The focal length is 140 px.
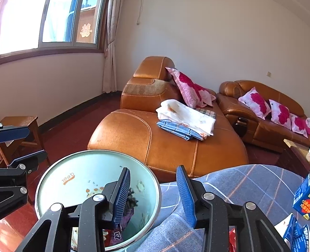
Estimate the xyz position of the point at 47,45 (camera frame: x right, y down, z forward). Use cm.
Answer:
(-117.6, -91.8, 108.5)

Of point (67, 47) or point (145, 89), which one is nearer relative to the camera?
point (145, 89)

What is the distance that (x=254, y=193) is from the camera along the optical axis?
21.9 cm

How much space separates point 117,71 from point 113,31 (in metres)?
0.804

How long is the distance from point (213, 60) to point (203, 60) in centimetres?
18.0

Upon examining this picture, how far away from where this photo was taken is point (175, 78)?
4.549 ft

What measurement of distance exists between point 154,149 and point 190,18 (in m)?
2.441

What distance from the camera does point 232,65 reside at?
2.170 meters

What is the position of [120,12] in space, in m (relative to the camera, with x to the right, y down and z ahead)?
(-0.607, -2.106, 1.993)

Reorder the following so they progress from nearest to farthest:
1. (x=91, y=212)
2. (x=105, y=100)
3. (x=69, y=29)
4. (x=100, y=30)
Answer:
(x=91, y=212) → (x=69, y=29) → (x=100, y=30) → (x=105, y=100)

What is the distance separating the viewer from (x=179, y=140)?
2.716 ft

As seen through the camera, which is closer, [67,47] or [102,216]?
[102,216]

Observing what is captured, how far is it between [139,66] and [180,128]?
903 millimetres

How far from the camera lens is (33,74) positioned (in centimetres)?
102.6

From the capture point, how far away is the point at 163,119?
92.5 cm

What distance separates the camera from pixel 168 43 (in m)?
2.258

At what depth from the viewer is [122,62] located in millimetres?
2505
